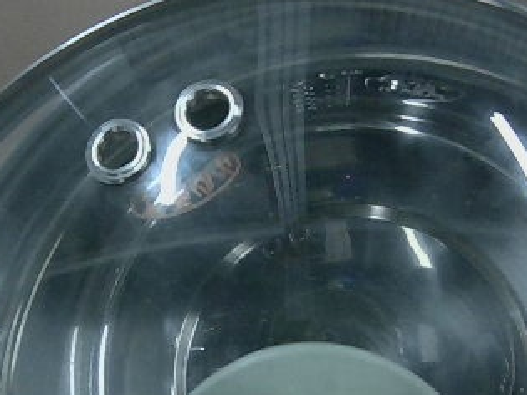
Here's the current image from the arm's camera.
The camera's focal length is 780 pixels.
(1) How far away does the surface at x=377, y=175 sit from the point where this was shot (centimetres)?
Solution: 25.8 cm.
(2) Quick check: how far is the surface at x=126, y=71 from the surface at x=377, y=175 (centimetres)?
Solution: Approximately 9.3 cm.
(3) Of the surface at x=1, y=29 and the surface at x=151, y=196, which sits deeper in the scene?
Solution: Farther: the surface at x=1, y=29
